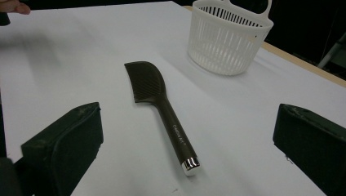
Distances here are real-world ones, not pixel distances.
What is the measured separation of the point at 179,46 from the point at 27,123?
295mm

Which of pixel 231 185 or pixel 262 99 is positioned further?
pixel 262 99

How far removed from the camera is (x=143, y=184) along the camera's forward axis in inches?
6.73

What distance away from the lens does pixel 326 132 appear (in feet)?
0.209

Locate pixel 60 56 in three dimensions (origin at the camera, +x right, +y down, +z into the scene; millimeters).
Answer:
(-199, -72, 311)

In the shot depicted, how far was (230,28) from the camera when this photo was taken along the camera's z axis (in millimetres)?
260

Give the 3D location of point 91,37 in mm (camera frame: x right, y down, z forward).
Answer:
(-172, -129, 376)

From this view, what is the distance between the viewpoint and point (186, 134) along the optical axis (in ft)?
0.722

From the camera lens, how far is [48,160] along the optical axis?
0.167ft

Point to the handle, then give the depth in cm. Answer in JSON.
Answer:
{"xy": [177, 133], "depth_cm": 19.4}

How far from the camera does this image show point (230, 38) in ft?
0.887

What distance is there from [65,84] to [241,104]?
0.875ft

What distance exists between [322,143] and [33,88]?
0.311 meters

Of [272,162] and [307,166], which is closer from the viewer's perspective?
[307,166]

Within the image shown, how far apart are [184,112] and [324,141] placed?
0.610 feet

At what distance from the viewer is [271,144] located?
0.222m

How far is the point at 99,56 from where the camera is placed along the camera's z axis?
0.326 meters

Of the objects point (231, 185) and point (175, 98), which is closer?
point (231, 185)
